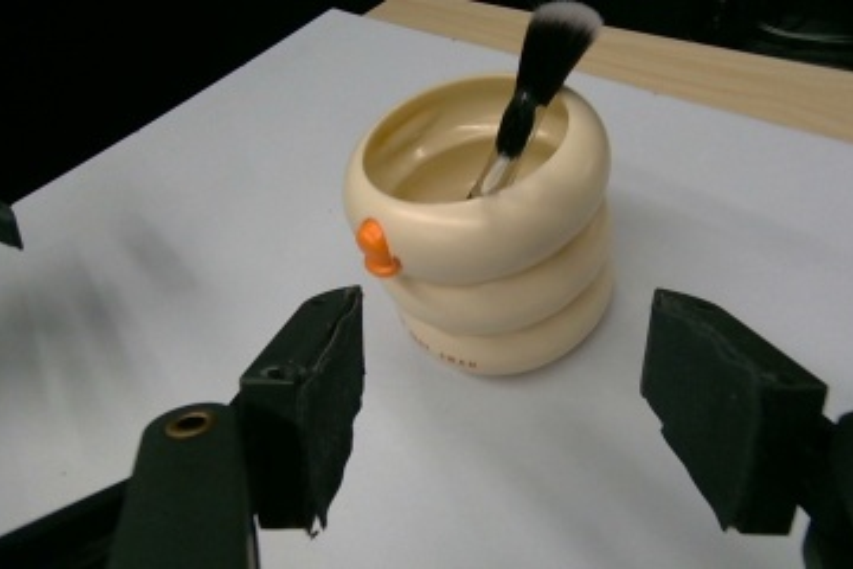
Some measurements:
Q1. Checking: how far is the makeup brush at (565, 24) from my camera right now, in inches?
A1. approx. 6.8 in

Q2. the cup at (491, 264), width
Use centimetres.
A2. approx. 9.8 cm

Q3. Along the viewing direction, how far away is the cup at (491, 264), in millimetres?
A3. approx. 173 mm

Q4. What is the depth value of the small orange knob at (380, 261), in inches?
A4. approx. 7.1 in

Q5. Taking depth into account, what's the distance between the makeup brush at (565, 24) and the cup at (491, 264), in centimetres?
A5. approx. 8.5 cm

